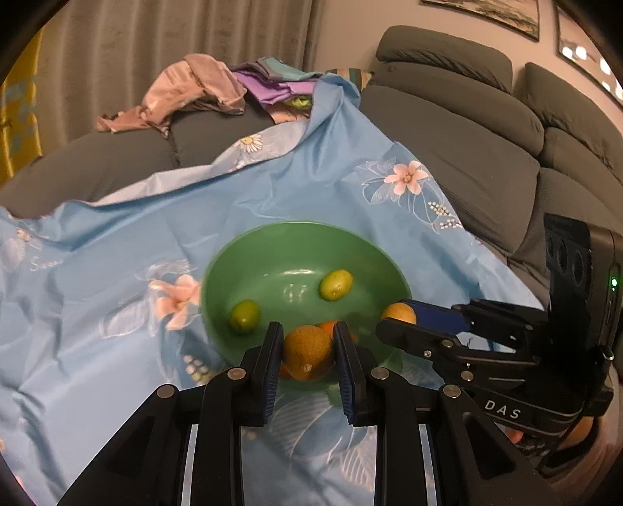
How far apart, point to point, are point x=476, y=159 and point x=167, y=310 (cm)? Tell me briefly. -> Around 78.8 cm.
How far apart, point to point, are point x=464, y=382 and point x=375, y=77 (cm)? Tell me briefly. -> Around 104.0 cm.
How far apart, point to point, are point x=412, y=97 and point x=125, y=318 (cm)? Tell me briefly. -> Around 94.9 cm.
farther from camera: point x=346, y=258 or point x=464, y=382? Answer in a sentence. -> Point x=346, y=258 lies farther out.
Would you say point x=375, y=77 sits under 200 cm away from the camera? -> yes
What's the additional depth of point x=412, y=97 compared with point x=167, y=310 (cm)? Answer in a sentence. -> Point x=412, y=97 sits 38.6 cm further back.
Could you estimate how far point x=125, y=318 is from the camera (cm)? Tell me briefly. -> Depth: 21.6 cm.
